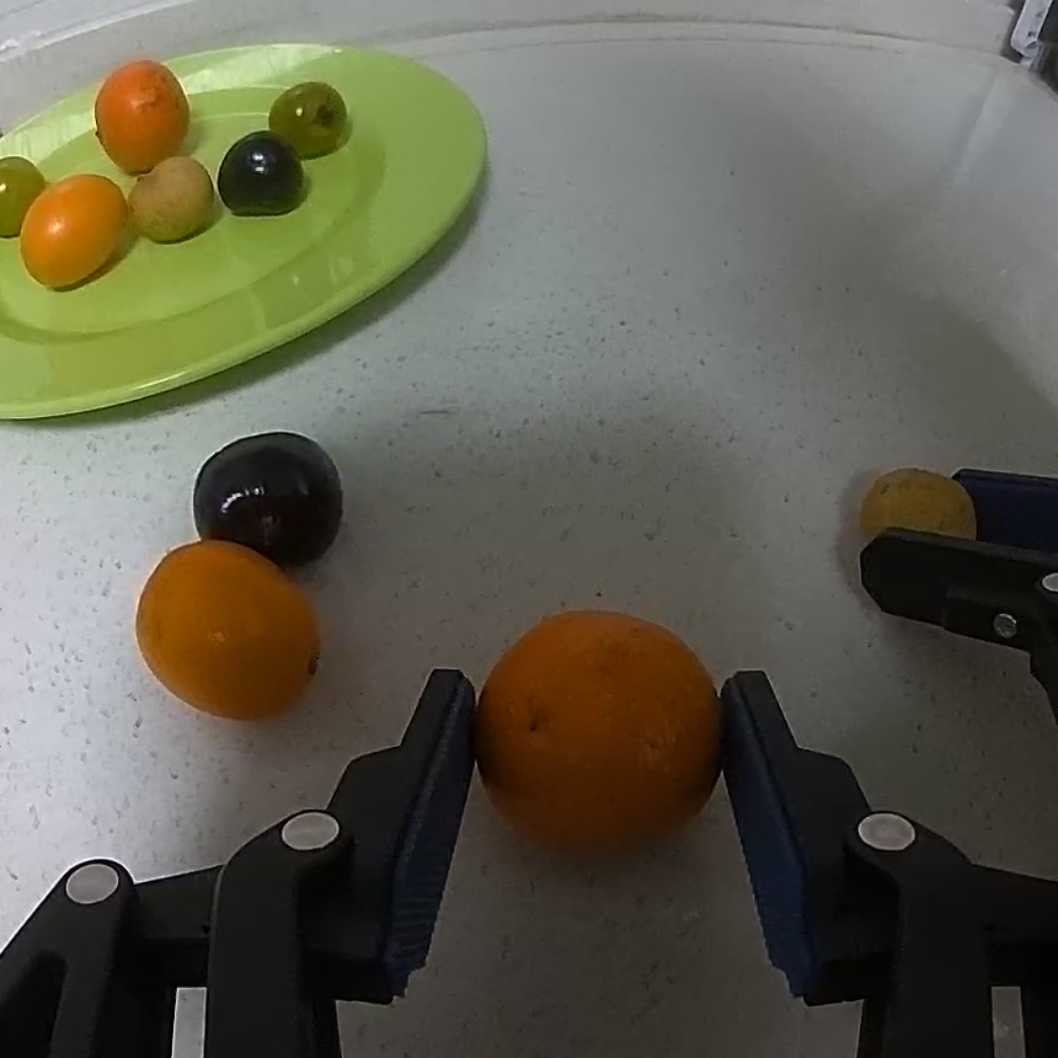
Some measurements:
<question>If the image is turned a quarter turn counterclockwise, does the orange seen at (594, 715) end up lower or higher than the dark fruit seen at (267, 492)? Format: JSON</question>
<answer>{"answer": "higher"}</answer>
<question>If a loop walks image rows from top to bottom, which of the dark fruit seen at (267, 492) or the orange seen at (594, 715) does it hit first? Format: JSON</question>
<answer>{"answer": "the dark fruit"}</answer>
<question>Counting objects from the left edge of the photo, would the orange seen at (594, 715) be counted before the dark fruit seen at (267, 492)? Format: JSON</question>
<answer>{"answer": "no"}</answer>
